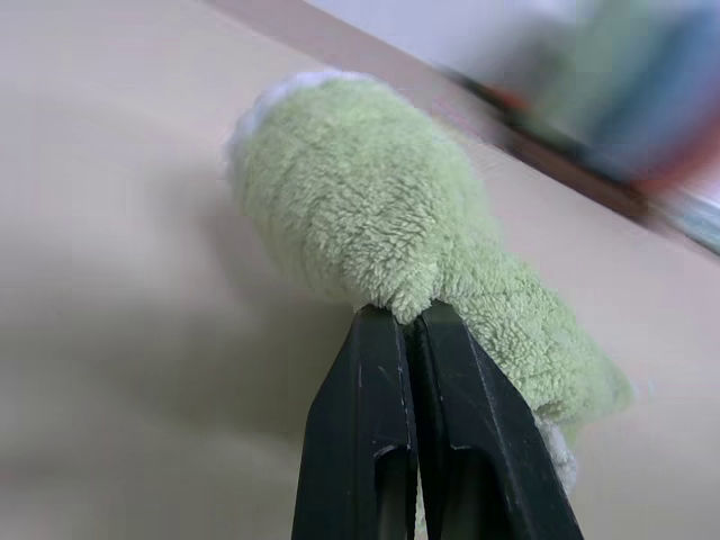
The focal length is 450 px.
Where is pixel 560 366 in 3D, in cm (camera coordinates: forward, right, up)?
(10.3, 4.7, -2.2)

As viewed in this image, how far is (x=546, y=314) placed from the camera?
0.111 m

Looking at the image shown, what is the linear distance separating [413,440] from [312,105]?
0.085m

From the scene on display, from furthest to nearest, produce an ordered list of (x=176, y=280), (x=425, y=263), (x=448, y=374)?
(x=176, y=280) > (x=425, y=263) > (x=448, y=374)

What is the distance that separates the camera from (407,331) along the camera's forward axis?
81mm

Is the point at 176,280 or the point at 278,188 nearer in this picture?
the point at 278,188

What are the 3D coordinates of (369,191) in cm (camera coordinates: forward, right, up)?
(9.7, 0.2, 1.7)

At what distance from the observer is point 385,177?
99 millimetres

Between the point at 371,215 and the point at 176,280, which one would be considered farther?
the point at 176,280

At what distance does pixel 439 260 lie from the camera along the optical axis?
0.306 ft

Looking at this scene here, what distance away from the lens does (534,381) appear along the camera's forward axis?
0.323 ft

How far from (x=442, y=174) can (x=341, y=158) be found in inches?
0.93

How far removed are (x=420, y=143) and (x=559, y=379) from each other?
0.064m

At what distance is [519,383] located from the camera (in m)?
0.097

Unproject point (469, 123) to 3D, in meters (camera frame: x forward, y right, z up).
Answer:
(0.481, 0.119, 0.161)

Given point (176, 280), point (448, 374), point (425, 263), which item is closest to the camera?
point (448, 374)

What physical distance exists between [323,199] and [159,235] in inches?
4.18

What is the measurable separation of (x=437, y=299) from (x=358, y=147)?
0.135 ft

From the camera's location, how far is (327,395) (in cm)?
6.6

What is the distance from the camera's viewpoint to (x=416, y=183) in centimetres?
9.8

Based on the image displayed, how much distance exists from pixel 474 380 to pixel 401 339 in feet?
0.048

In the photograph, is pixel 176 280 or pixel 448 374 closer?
pixel 448 374

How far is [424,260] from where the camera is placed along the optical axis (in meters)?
0.090
